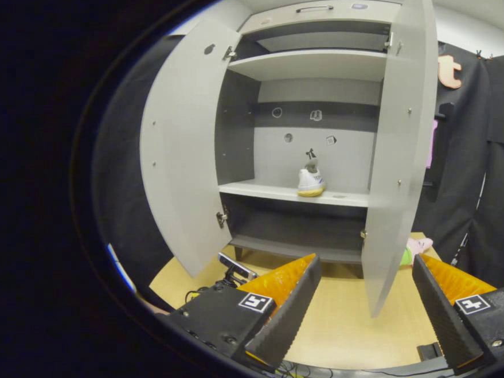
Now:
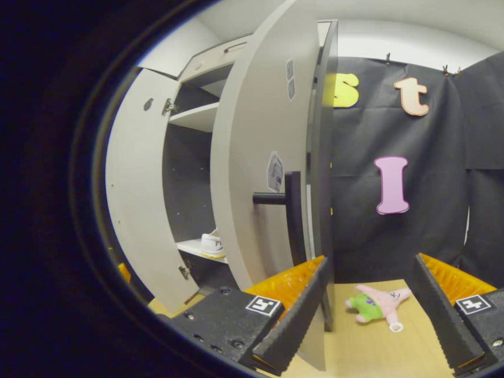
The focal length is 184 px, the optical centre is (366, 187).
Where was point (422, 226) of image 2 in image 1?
[444, 184]
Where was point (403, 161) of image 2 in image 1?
[435, 124]
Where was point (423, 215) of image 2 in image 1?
[447, 174]
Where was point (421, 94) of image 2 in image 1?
[455, 71]
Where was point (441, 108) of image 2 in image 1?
[472, 85]
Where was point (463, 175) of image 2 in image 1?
[484, 145]
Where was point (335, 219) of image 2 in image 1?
hidden
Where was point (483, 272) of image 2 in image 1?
[490, 235]
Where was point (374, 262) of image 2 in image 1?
hidden
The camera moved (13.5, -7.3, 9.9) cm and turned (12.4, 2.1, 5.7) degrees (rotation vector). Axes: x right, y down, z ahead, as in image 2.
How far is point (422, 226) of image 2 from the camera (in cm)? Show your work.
In image 1: (444, 184)
Lens distortion: too large to triangulate
Depth: about 94.3 cm
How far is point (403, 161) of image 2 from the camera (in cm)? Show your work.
In image 1: (435, 124)
Lens distortion: too large to triangulate
Depth: about 90.6 cm
